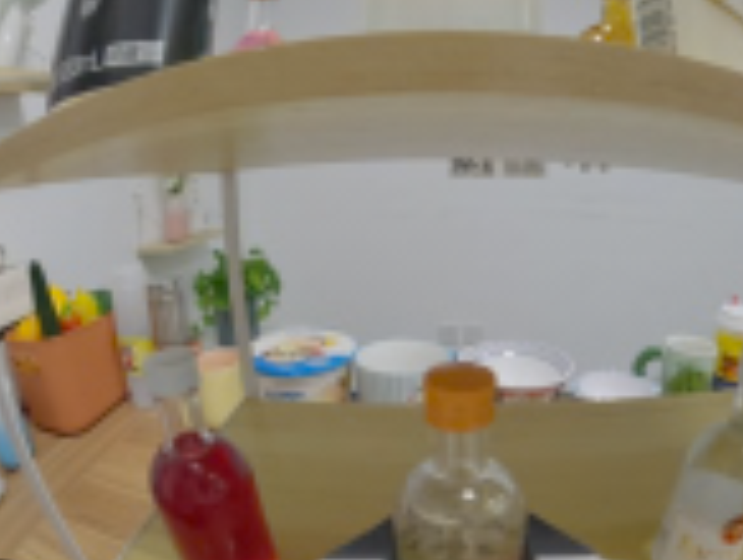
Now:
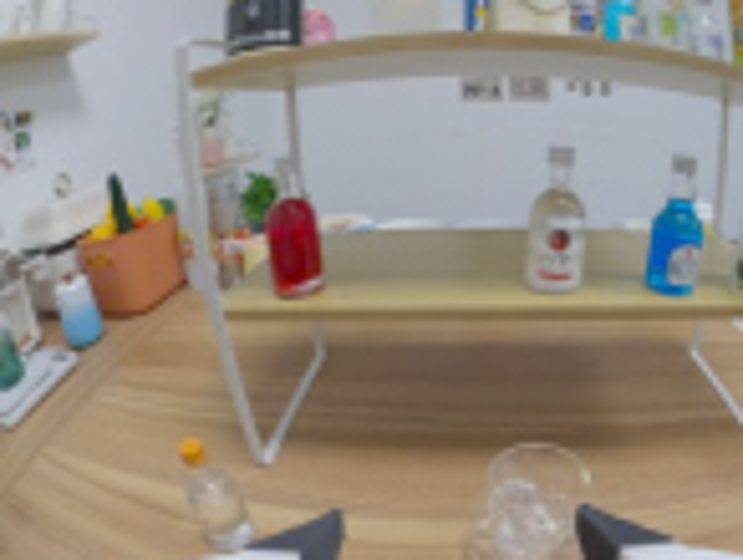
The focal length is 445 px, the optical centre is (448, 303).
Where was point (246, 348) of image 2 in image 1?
hidden
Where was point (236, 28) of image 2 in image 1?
[70, 44]
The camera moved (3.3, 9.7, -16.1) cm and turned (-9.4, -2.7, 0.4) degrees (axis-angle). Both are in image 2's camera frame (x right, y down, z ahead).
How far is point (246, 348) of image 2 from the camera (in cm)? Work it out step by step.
Same point in image 1: hidden, so can't triangulate
Estimated depth: about 55.8 cm
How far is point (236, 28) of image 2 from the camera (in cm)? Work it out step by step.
Same point in image 1: (70, 44)
Lens distortion: too large to triangulate
Estimated depth: about 22.1 cm
